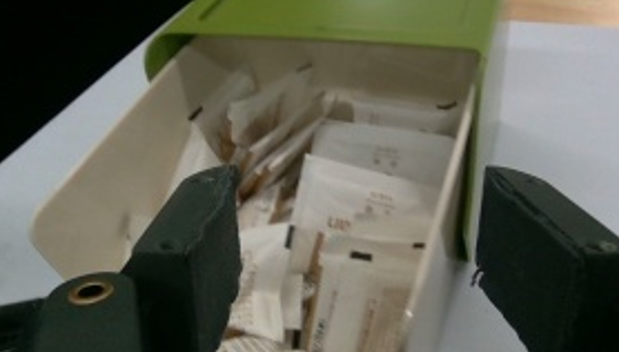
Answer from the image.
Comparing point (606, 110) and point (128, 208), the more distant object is point (606, 110).
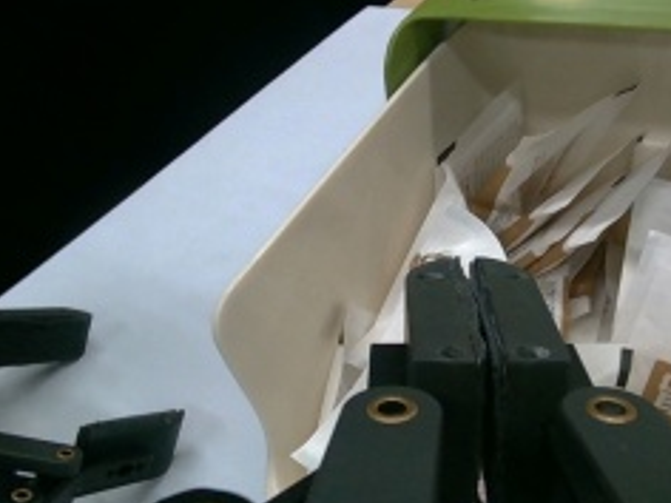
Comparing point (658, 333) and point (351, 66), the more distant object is point (351, 66).
